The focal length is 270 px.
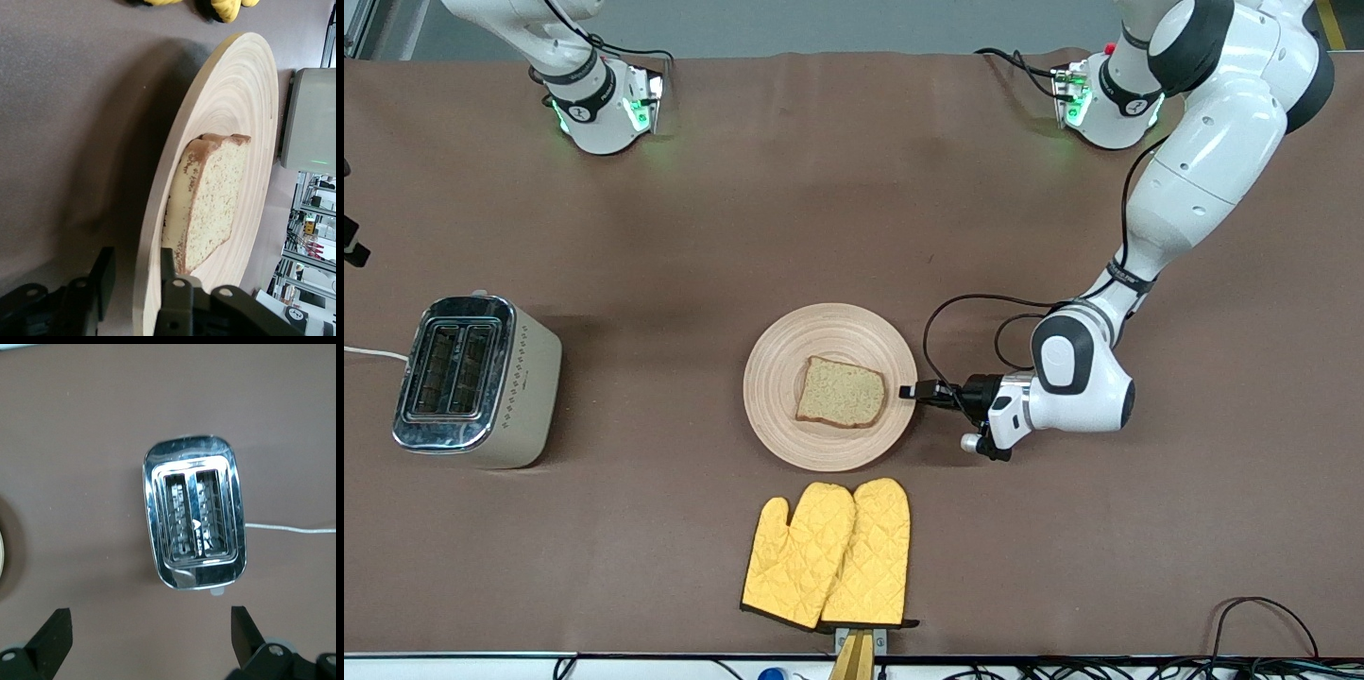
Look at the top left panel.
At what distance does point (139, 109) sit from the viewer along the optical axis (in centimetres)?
17.6

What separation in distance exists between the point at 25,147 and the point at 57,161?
18 mm

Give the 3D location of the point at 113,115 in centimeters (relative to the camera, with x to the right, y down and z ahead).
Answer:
(-3.2, -3.0, 15.6)

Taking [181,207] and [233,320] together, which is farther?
[181,207]

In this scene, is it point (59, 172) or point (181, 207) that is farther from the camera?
point (181, 207)

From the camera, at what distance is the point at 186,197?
17.0cm

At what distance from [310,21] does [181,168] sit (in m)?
0.794

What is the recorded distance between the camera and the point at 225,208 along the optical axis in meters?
0.257

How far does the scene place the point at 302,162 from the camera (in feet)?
2.289

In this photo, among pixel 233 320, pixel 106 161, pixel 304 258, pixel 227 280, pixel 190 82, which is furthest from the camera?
pixel 304 258

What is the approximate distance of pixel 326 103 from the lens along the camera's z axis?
63.1cm

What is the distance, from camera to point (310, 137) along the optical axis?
66.8 cm

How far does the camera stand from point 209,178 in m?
0.190

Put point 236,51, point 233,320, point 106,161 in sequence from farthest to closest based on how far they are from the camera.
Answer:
point 236,51 > point 106,161 > point 233,320

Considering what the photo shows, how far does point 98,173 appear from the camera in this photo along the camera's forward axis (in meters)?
0.154

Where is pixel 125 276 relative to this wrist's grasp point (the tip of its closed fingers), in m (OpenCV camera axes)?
(-0.013, 0.015, 0.034)

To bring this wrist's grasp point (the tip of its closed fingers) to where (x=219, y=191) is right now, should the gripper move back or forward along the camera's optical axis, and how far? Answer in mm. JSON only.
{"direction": "forward", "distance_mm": 61}

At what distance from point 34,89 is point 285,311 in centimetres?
91.9

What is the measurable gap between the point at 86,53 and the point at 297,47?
682mm

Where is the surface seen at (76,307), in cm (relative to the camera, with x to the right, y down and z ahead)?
(-3.3, 5.1, 9.5)

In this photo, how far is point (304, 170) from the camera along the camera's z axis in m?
0.703

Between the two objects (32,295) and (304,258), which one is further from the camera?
(304,258)

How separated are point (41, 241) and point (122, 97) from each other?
9.0 cm

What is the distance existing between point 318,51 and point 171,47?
110.9cm

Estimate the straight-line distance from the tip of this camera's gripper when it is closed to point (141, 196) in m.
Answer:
0.054

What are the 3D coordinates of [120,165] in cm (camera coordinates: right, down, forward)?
(-3.0, -0.2, 17.0)

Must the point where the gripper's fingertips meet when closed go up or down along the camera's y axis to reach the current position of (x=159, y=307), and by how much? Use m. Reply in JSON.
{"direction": "down", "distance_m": 0.021}
